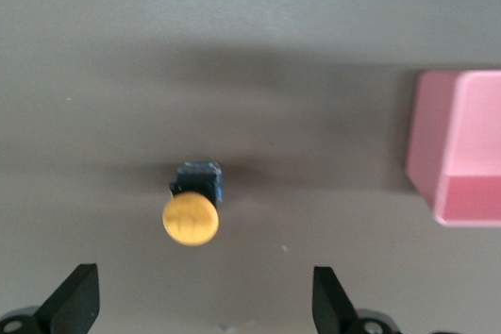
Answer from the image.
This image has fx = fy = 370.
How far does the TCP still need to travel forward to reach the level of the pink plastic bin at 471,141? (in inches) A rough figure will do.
6

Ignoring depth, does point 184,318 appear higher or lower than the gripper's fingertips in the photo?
lower

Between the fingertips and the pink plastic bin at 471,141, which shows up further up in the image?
the pink plastic bin at 471,141

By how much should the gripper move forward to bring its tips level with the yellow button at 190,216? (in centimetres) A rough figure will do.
9

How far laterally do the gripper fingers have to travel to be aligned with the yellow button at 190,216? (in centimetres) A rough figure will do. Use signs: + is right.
-2

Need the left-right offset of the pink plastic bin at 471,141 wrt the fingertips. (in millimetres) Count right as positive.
216

